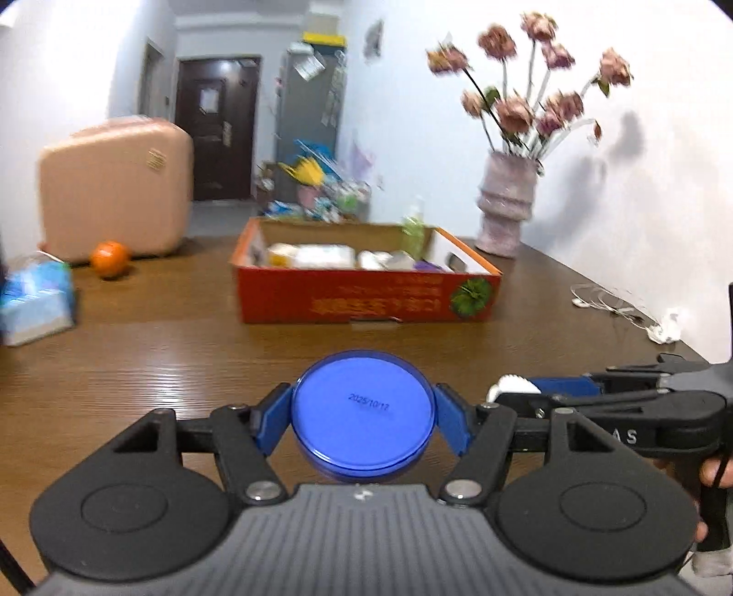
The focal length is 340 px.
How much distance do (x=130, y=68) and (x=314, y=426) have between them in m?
3.462

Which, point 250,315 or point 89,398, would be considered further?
point 250,315

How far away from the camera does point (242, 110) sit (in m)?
3.893

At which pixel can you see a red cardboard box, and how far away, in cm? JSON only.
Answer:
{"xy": [367, 298], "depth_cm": 39.8}

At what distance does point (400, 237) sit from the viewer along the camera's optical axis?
60.7cm

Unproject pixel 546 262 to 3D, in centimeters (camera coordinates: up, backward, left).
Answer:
(10.8, -77.8, -45.9)

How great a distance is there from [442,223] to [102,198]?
125.8 centimetres

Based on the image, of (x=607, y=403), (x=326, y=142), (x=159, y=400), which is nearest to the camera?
(x=607, y=403)

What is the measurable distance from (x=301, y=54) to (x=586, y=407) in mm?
3313

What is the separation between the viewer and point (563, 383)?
21.1cm

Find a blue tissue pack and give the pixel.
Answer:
(37, 303)

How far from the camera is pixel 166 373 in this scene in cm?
28.8

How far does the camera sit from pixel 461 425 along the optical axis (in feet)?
0.351

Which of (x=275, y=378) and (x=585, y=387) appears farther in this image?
(x=275, y=378)

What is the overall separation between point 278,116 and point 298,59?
0.581 metres

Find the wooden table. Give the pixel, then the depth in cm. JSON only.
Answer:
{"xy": [161, 358], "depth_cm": 30.6}

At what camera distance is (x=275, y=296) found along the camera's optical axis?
37.3cm

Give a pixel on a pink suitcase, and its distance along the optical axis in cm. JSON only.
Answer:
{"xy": [115, 188], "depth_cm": 44.2}

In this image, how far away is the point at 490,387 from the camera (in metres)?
0.327

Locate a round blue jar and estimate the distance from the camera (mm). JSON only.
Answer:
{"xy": [362, 413], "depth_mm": 135}

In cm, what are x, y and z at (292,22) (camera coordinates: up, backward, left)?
(371.6, -329.3, 96.6)

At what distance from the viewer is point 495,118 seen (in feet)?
1.954
